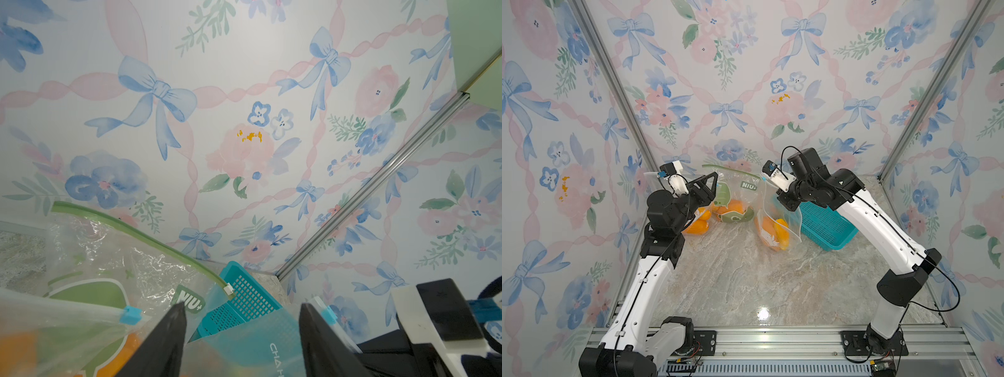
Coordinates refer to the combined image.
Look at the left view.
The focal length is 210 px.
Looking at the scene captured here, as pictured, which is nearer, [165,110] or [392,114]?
[165,110]

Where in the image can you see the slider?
(328,315)

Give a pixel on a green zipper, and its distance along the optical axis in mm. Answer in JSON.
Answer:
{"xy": [142, 235], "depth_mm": 250}

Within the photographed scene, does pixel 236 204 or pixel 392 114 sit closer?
pixel 236 204

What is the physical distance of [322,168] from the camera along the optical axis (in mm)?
720

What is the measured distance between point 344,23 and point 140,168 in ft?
1.787

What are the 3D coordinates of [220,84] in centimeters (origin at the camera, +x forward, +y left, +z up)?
(43.8, 6.5, 20.1)

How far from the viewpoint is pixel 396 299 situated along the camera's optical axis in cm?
18.4

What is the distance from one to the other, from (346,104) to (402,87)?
205 mm

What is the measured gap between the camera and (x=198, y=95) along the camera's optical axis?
43.1 centimetres

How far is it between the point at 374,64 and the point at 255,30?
1.175 ft

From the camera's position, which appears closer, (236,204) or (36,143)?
(36,143)

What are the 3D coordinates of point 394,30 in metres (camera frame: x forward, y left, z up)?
(0.543, -0.354, 0.367)

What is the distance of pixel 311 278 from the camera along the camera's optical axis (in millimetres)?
914

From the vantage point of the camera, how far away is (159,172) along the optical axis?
48.8 centimetres

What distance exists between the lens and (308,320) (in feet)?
0.268

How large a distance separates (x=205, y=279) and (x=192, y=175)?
0.284m

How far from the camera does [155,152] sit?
459mm

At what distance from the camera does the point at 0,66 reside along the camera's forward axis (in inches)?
11.47
